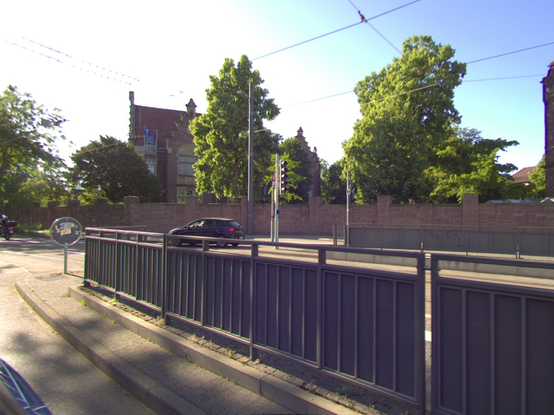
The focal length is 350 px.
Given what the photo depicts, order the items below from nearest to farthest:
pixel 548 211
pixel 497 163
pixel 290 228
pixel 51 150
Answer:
pixel 548 211
pixel 290 228
pixel 497 163
pixel 51 150

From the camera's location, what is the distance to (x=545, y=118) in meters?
30.4

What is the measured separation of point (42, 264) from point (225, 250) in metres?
6.95

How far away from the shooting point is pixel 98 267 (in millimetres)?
10394

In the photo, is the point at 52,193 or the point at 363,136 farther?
the point at 52,193

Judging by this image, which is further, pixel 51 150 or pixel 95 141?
pixel 95 141

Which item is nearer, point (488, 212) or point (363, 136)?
point (488, 212)

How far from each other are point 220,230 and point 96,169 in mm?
24098

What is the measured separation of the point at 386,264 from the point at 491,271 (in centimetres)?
292

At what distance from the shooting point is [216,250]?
52.4 ft

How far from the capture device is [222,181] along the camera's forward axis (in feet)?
111

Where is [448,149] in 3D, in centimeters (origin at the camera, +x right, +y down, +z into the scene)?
(1362, -450, 2705)

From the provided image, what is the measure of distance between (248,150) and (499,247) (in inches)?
825

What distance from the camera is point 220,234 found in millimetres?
16737

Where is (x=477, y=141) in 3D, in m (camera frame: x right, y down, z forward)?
(17.97, -5.78, 30.48)

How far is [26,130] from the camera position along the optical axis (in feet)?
102

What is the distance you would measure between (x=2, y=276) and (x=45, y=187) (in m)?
61.8

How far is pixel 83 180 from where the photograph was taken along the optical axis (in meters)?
37.1

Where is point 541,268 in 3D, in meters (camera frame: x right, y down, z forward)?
(6.69, 1.49, 8.58)

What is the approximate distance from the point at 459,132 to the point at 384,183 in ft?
31.9

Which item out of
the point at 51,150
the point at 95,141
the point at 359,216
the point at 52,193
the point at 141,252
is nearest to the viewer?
the point at 141,252

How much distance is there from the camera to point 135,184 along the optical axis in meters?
36.7

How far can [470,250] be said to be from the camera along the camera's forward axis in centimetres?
1139
